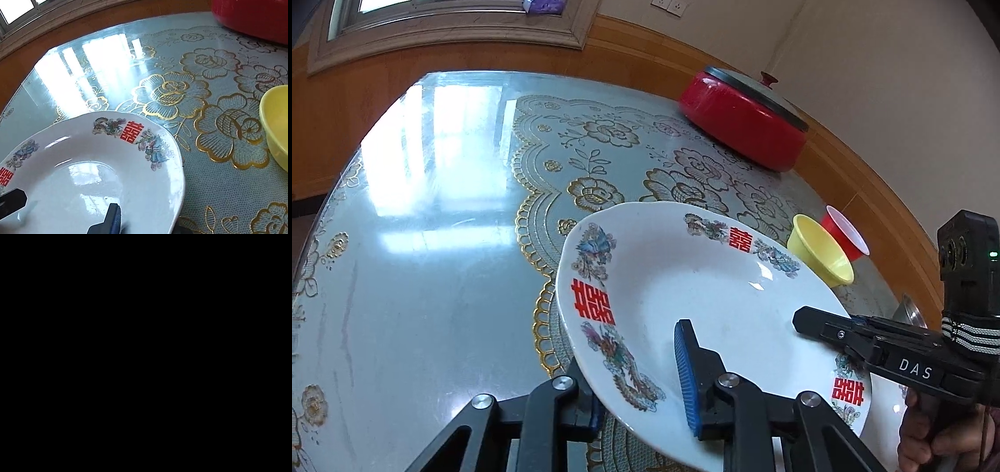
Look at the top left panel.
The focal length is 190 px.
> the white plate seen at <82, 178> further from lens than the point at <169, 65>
No.
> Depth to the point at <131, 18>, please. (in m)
Approximately 1.187 m.
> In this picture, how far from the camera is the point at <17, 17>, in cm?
Approximately 115.6 cm.
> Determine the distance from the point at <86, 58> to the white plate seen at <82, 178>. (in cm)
Approximately 37.0 cm.
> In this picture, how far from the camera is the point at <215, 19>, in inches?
Approximately 19.4 in.
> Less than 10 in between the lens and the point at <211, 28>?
No.
